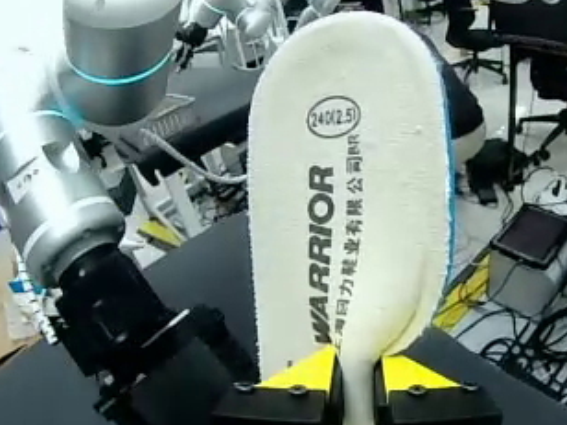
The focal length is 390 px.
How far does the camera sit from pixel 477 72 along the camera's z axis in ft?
10.742

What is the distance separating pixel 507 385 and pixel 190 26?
1.406 meters

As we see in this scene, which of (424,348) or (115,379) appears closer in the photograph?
(115,379)

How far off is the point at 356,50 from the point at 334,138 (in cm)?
2.4

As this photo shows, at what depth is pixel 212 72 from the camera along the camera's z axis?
190.7 cm

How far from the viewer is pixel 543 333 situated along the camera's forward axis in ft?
3.112

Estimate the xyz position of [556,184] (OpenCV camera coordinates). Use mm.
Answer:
(926, -97, 1093)

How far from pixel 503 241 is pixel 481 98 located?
2.238 metres

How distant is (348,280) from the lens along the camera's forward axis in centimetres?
9.6

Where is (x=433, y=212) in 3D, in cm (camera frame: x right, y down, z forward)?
(3.5, 0.0, 8.6)

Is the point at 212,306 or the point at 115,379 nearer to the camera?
the point at 115,379

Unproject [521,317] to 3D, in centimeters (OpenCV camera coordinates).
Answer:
(73.3, 33.8, 102.4)

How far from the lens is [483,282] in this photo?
128.7cm

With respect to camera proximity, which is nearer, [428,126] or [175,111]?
[428,126]

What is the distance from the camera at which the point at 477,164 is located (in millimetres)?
1829

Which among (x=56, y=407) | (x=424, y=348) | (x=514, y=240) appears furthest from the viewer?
(x=514, y=240)

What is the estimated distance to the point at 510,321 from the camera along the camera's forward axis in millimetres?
1059

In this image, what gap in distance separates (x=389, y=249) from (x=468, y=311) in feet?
4.179

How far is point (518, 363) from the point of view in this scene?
0.920 m

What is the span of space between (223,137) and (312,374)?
1.256 metres

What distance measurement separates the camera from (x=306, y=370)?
0.308ft

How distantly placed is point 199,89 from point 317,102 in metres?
1.698

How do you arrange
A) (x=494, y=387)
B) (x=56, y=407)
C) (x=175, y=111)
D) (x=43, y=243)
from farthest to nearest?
(x=175, y=111), (x=56, y=407), (x=494, y=387), (x=43, y=243)
